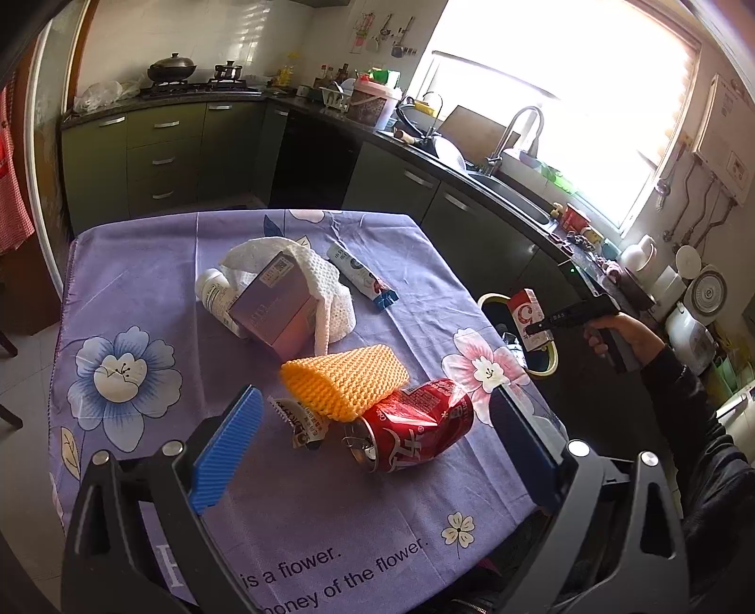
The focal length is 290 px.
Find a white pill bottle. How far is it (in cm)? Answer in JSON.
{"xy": [215, 295], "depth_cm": 27.4}
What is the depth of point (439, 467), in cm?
26.4
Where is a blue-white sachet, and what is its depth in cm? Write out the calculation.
Position in the image: (361, 277)
Opposite edges: (328, 248), (392, 304)
Size in the image = sqrt((392 - 328)^2 + (304 - 248)^2) = 85 px
Actual size: about 12.7 cm
Depth = focal length * actual size / size in the image = 290 * 12.7 / 85 = 43.3 cm
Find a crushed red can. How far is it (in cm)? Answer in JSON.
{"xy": [415, 432], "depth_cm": 22.1}
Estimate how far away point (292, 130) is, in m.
1.31
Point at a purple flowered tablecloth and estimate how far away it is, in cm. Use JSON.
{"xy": [142, 293], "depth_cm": 27.9}
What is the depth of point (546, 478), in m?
0.07
